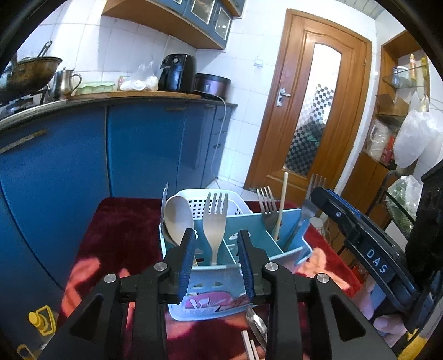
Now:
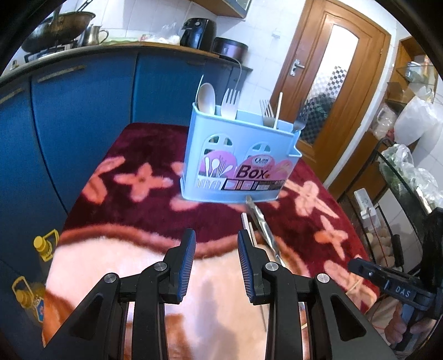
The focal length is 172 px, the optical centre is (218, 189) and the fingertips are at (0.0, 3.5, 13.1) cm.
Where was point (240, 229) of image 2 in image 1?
[242, 350]
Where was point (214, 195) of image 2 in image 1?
[209, 315]
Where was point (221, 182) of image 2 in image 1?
[214, 308]
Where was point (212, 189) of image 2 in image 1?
[204, 312]
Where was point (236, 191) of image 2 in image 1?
[233, 308]
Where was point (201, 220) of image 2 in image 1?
[195, 350]
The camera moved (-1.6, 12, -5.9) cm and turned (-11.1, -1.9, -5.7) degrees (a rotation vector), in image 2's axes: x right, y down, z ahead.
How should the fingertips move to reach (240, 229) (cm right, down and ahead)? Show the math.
In image 1: (242, 350)
Lens distortion: too large to triangulate
Depth ≈ 24.6 cm
Right of the camera ≈ 3.3 cm
Down from the camera ≈ 5.9 cm
Offset = (right, down, depth) - fingertips = (3.3, 5.9, 24.6) - (0.0, 3.5, 13.1) = (3.3, 2.4, 11.5) cm
Between the fingers? no
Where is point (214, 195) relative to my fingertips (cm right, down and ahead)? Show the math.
In image 1: (209, 315)
Lens distortion: too large to triangulate
Depth ≈ 27.4 cm
Right of the camera = (x - centre x) * depth / focal length = (214 - 218) * 27.4 / 172 = -0.6 cm
Down from the camera = (y - centre y) * depth / focal length = (195 - 189) * 27.4 / 172 = 1.0 cm
Offset = (right, down, depth) - fingertips = (-0.6, 1.0, 27.4) - (0.0, 3.5, 13.1) = (-0.6, -2.5, 14.3) cm
Between the fingers? no
